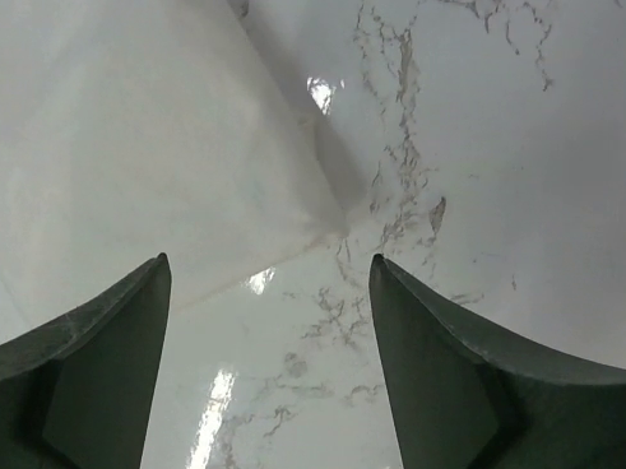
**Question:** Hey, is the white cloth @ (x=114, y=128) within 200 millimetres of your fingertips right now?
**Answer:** yes

